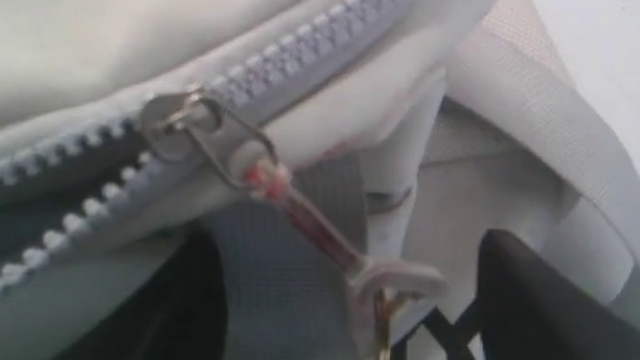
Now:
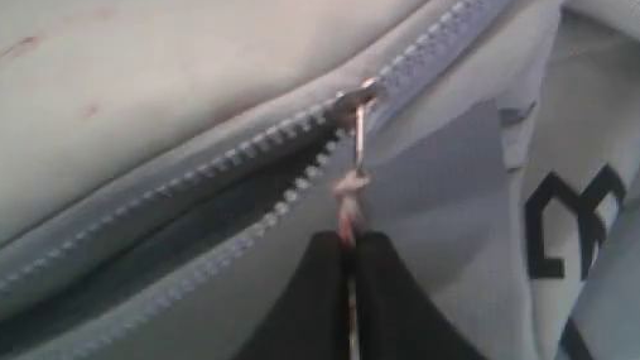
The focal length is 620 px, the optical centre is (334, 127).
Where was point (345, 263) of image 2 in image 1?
on the gripper
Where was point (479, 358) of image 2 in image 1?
on the gripper
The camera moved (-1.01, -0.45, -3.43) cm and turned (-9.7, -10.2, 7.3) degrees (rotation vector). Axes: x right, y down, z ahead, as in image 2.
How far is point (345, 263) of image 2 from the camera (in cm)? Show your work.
Match in image 1: it moves with the camera, so can't triangulate
Estimated depth ≈ 10.5 cm
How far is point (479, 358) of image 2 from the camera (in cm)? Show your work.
Match in image 1: it moves with the camera, so can't triangulate
Estimated depth ≈ 7.6 cm
